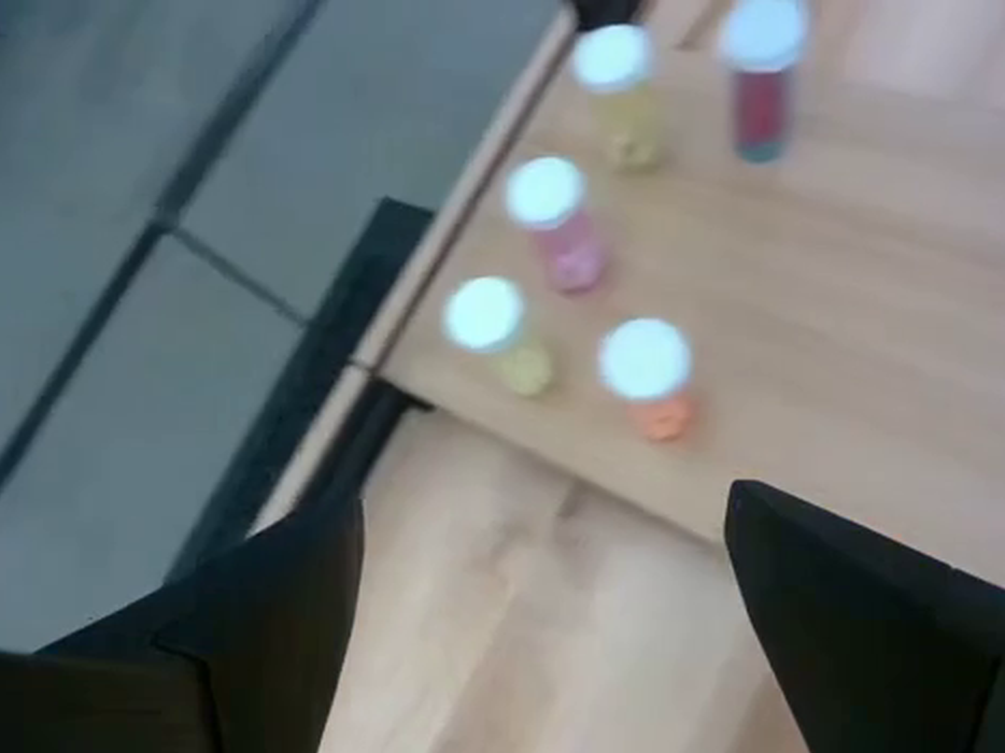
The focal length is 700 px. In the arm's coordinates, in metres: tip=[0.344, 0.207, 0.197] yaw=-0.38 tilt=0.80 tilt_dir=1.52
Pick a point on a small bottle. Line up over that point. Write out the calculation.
Small bottle: at (483, 313)
Going straight down, the gripper lands at: (661, 621)
Offset right in the image: about -0.040 m
Offset up in the image: about 0.092 m
Image right, in the arm's axes = (cos(yaw), sin(yaw)) = (cos(-0.38), sin(-0.38)) = (0.929, -0.371)
Image up, in the arm's axes = (-sin(yaw), cos(yaw)) = (0.371, 0.929)
Move = offset right * image right + offset up * image up = -0.040 * (0.929, -0.371) + 0.092 * (0.371, 0.929) = (-0.003, 0.100) m
Goal = tip + move = (0.344, 0.207) + (-0.003, 0.100) = (0.341, 0.307) m
Length of the move = sqrt((-0.003)^2 + 0.100^2) = 0.100 m
Lined up before the move (within 0.02 m)? 0.100 >= 0.02, so no
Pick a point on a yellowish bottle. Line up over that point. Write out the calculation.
Yellowish bottle: at (612, 57)
Going straight down, the gripper lands at: (661, 621)
Offset right in the image: about 0.012 m (as if seen from straight overhead; perspective puts the point's pixel left of the landing spot)
Offset up in the image: about 0.188 m
Image right, in the arm's axes = (cos(yaw), sin(yaw)) = (cos(-0.38), sin(-0.38)) = (0.929, -0.371)
Image up, in the arm's axes = (-sin(yaw), cos(yaw)) = (0.371, 0.929)
Move = offset right * image right + offset up * image up = 0.012 * (0.929, -0.371) + 0.188 * (0.371, 0.929) = (0.081, 0.170) m
Goal = tip + move = (0.344, 0.207) + (0.081, 0.170) = (0.425, 0.377) m
Length of the move = sqrt(0.081^2 + 0.170^2) = 0.188 m
Lined up before the move (within 0.02 m)? 0.188 >= 0.02, so no
